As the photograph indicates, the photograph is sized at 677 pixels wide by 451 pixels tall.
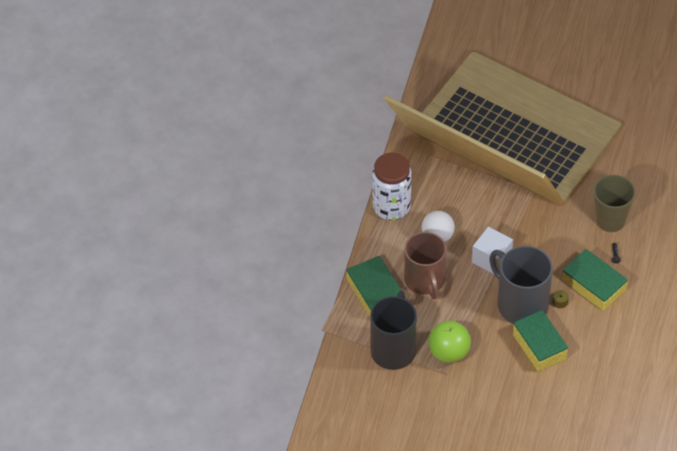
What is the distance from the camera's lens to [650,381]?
406.3 centimetres

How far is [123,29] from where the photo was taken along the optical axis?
17.560 ft

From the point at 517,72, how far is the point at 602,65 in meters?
0.159

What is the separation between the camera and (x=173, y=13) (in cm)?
537.8

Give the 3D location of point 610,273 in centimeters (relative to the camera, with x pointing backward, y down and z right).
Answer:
(-415.5, 8.1, 46.3)

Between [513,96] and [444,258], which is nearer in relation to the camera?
[444,258]

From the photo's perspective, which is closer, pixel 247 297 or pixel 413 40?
pixel 247 297

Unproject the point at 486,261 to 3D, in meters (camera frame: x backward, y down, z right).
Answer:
(-4.179, 0.062, 0.253)

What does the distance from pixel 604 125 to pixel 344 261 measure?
0.804 meters

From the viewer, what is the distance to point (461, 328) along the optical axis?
4059mm

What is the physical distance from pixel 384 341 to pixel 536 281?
0.313 meters

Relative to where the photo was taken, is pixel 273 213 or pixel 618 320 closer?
pixel 618 320

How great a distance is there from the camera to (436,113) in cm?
439.2

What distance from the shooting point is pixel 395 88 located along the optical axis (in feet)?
17.202

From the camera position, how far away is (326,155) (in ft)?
16.858

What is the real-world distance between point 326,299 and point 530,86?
739mm

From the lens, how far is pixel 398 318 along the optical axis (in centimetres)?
408.5
